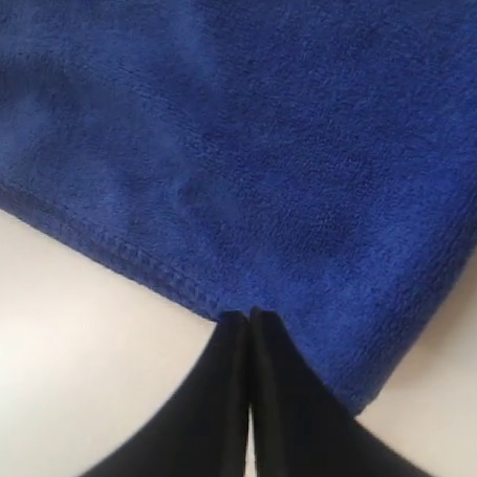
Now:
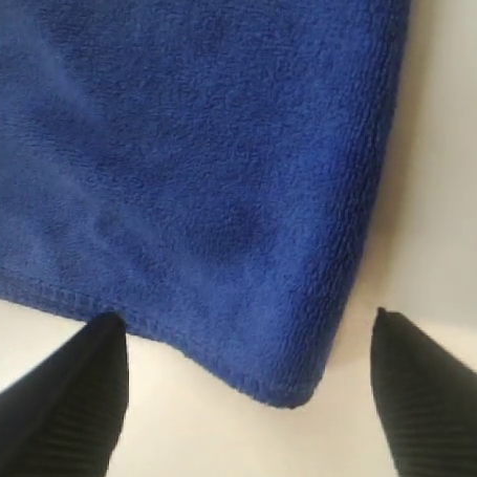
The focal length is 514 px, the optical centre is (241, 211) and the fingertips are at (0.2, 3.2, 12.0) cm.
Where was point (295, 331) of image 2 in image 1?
[374, 343]
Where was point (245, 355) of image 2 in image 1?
[314, 354]
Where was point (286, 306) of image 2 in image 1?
[369, 318]
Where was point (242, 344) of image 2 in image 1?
[312, 342]
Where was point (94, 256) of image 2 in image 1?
[169, 220]
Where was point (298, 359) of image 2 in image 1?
[368, 370]
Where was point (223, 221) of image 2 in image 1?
[318, 221]
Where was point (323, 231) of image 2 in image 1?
[425, 256]
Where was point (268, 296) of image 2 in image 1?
[348, 303]
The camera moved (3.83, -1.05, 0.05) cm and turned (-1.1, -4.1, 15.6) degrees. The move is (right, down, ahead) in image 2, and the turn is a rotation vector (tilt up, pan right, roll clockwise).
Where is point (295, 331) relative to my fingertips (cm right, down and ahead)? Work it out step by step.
Same point in image 1: (374, 343)
Lens distortion: small
Without the rotation = (374, 343) rotated by (1.1, 4.1, -15.6) degrees = (443, 289)
Disparity in x = 443 - 295 = 148 px
Pixels from centre = 443 - 241 = 202 px
Depth = (focal length × move right - pixels from centre × move ahead) / disparity = (514 × 3.83 - 202 × 0.05) / 148 = (1968.62 - 10.1) / 148 = 1958.52 / 148 = 13.2 cm
Right of the camera = (x - centre x) × depth / focal length = (295 - 241) × 13.2 / 514 = 1.4 cm
Down from the camera = (y - centre y) × depth / focal length = (331 - 211) × 13.2 / 514 = 3.1 cm
From the fingertips = (right, down, depth) - fingertips = (1.4, 3.1, 13.2) - (0.2, 3.2, 12.0) = (1.2, -0.1, 1.2) cm
Between the fingers? maybe
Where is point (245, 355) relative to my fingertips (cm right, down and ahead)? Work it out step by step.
Same point in image 1: (314, 354)
Lens distortion: small
Without the rotation = (314, 354) rotated by (1.1, 4.1, -15.6) degrees = (386, 316)
Disparity in x = 386 - 245 = 141 px
Pixels from centre = 386 - 241 = 145 px
Depth = (focal length × move right - pixels from centre × move ahead) / disparity = (514 × 3.83 - 145 × 0.05) / 141 = (1968.62 - 7.25) / 141 = 1961.37 / 141 = 13.9 cm
Right of the camera = (x - centre x) × depth / focal length = (245 - 241) × 13.9 / 514 = 0.1 cm
Down from the camera = (y - centre y) × depth / focal length = (355 - 211) × 13.9 / 514 = 3.9 cm
From the fingertips = (right, down, depth) - fingertips = (0.1, 3.9, 13.9) - (0.2, 3.2, 12.0) = (-0.1, 0.7, 1.9) cm
Between the fingers? no
